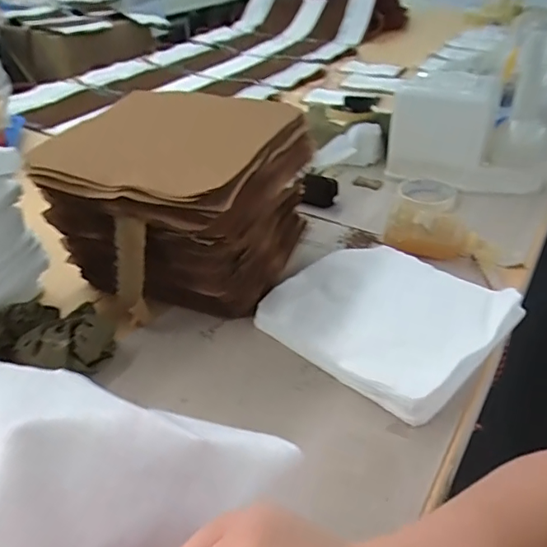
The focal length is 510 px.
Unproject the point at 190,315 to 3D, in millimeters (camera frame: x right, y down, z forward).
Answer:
(-102, 52, 627)

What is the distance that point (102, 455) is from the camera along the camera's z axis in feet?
0.79

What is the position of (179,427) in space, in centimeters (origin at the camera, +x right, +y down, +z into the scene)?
(-5.1, 8.4, 27.9)

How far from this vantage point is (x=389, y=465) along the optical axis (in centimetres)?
45.3

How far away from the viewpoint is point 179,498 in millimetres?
243

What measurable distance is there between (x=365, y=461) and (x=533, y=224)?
2.138 feet

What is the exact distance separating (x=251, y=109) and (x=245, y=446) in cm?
43.2

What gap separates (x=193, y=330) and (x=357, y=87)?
3.411 feet

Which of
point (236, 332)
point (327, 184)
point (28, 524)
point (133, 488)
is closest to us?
point (28, 524)

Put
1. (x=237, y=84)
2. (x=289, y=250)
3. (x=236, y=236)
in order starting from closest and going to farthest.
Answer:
(x=236, y=236), (x=289, y=250), (x=237, y=84)

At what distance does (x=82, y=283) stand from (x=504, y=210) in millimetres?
703

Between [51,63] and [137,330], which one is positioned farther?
[51,63]

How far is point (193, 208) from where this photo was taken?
464 millimetres

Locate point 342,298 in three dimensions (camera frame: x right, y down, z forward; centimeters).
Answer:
(8.1, 3.0, 60.1)

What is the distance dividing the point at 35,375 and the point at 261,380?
289mm

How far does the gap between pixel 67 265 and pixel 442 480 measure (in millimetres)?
492

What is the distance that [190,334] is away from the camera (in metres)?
0.59

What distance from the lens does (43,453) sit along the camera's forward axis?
228 mm

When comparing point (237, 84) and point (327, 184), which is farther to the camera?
point (237, 84)

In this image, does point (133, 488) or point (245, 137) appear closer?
point (133, 488)

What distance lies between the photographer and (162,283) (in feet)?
1.95

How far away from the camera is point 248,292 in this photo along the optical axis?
58.4 centimetres

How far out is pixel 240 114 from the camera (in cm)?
60.8
